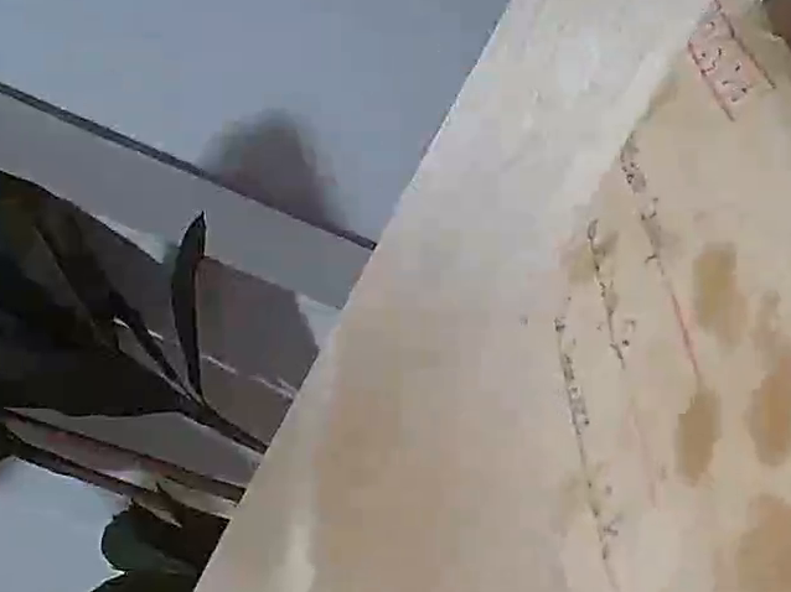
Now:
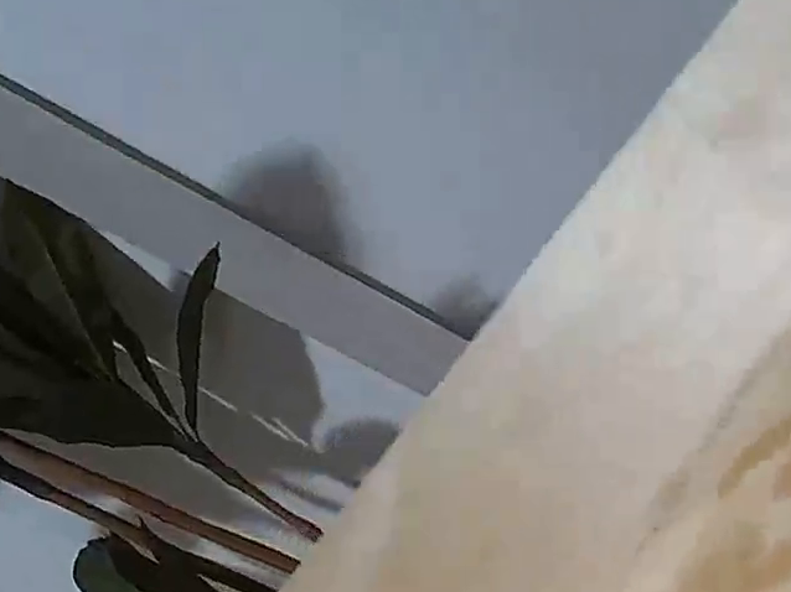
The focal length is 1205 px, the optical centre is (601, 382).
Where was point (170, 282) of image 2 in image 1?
[161, 255]
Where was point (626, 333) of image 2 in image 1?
[496, 160]
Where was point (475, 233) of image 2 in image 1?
hidden
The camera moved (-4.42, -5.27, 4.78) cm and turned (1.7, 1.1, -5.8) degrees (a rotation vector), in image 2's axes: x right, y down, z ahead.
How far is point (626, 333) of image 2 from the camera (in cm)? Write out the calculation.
In image 1: (496, 160)
Lens distortion: small
With the camera's turn undone = (496, 160) rotated by (-1.7, -1.1, 5.8) degrees = (494, 186)
Shift in y = 186 - 333 = -147 px
Pixels from centre = 186 - 382 = -196 px
Depth = (focal length * move down - pixels from centre * move ahead) / shift = (1205 * (-5.27) - (-196) * 4.78) / (-147) = (-6350.35 - (-936.88)) / (-147) = -5413.47 / (-147) = 36.8 cm
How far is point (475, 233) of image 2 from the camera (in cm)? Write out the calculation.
In image 1: hidden, so can't triangulate
Estimated depth ≈ 164.5 cm
